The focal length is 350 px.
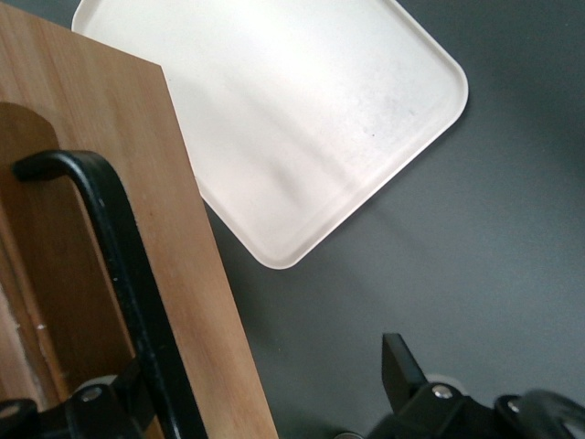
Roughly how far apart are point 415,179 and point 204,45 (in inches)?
10.06

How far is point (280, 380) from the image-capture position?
0.42 meters

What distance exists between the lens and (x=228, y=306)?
21.2 centimetres

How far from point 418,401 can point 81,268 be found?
12.5cm

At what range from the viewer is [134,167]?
17.0 centimetres

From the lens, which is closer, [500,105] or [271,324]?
[500,105]

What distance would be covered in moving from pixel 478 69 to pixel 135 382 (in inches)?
12.98

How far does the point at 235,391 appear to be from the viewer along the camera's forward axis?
196 mm

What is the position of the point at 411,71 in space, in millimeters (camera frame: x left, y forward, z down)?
(-102, 311, -132)

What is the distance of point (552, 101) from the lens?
285 millimetres

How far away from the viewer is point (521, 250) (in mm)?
314

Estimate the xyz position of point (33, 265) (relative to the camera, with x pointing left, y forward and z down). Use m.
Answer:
(0.090, 0.119, 0.016)

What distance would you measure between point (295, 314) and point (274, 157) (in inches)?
6.91

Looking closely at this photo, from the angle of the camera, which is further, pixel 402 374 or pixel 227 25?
pixel 227 25

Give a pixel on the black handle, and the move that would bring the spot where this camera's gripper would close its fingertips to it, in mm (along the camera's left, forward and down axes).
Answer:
[129, 264], offset (42, -46, -39)

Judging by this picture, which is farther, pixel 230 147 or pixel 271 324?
pixel 271 324

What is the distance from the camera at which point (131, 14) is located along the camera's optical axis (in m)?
0.38

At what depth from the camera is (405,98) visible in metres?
0.32
